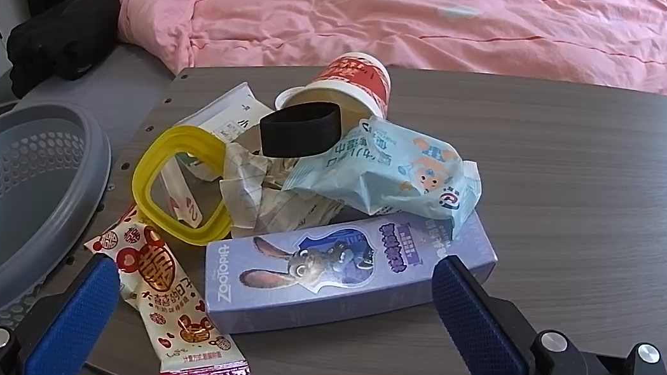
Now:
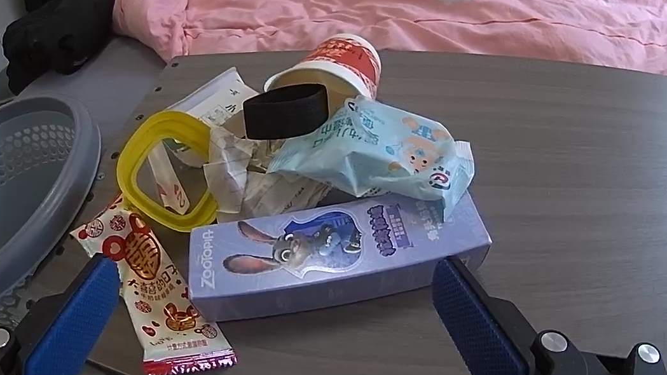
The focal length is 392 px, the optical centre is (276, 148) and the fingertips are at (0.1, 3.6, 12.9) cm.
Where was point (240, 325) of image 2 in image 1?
[253, 338]
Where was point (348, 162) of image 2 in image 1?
[362, 182]
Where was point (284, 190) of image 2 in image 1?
[298, 207]
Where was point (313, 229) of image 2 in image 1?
[326, 245]
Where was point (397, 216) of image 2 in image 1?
[408, 234]
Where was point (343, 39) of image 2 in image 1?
[354, 58]
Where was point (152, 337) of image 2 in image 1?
[168, 349]
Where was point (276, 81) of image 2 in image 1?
[289, 98]
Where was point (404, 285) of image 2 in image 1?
[412, 300]
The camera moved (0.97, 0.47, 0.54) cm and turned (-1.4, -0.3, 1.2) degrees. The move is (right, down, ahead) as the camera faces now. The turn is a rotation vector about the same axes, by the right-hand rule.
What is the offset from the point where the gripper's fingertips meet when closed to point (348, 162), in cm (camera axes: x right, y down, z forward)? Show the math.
Same point in image 1: (362, 182)
Lens distortion: small
Corrected for the turn = (362, 182) rotated by (1.4, 0.3, -1.2) degrees = (365, 171)
Disparity in x = 365 - 348 = 17 px
Pixels from centre = 365 - 276 = 89 px
Depth = (focal length × move right - pixels from centre × move ahead) / disparity = (392 × 0.97 - 89 × 0.54) / 17 = (380.24 - 48.06) / 17 = 332.18 / 17 = 19.5 cm
Right of the camera = (x - centre x) × depth / focal length = (348 - 276) × 19.5 / 392 = 3.6 cm
Down from the camera = (y - centre y) × depth / focal length = (162 - 148) × 19.5 / 392 = 0.7 cm
From the fingertips = (right, down, depth) - fingertips = (3.6, 0.7, 19.5) - (0.1, 3.6, 12.9) = (3.5, -2.9, 6.6) cm
Between the fingers? no
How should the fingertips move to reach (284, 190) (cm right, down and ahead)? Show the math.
Same point in image 1: (298, 207)
Lens distortion: small
Corrected for the turn = (298, 207) rotated by (1.4, 0.3, -1.2) degrees = (301, 197)
Disparity in x = 301 - 284 = 17 px
Pixels from centre = 301 - 276 = 25 px
Depth = (focal length × move right - pixels from centre × move ahead) / disparity = (392 × 0.97 - 25 × 0.54) / 17 = (380.24 - 13.5) / 17 = 366.74 / 17 = 21.6 cm
Right of the camera = (x - centre x) × depth / focal length = (284 - 276) × 21.6 / 392 = 0.4 cm
Down from the camera = (y - centre y) × depth / focal length = (190 - 148) × 21.6 / 392 = 2.3 cm
From the fingertips = (right, down, depth) - fingertips = (0.4, 2.3, 21.6) - (0.1, 3.6, 12.9) = (0.3, -1.3, 8.7) cm
Between the fingers? no
